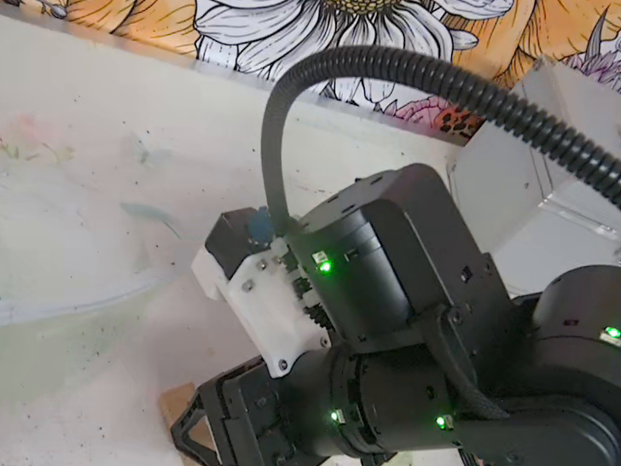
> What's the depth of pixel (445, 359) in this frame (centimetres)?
22.3 cm
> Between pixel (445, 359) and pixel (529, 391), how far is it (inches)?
1.3 in
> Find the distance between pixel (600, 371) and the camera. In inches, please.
7.7 in
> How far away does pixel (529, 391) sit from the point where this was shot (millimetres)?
212 mm
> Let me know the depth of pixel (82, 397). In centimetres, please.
37.2 cm
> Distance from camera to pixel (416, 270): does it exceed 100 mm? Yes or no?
yes
